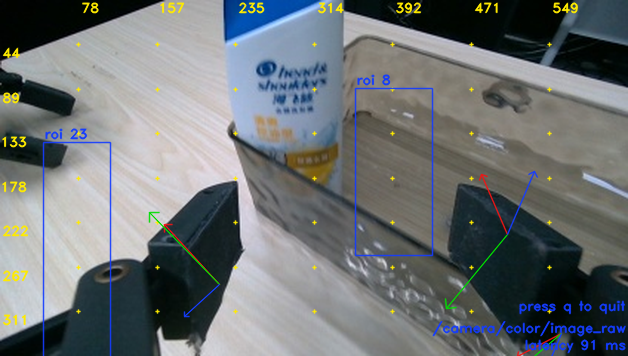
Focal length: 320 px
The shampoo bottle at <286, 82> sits 15.4 cm from the camera.
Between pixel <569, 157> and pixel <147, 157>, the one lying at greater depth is pixel <147, 157>.
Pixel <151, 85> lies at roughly 36.8 cm from the camera.
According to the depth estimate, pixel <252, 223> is 24.0 cm from the camera.
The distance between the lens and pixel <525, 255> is 6.8 cm.
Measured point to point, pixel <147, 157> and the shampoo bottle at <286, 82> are 19.5 cm apart.
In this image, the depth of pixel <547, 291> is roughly 6.5 cm.
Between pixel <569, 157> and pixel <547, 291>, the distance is 21.4 cm.
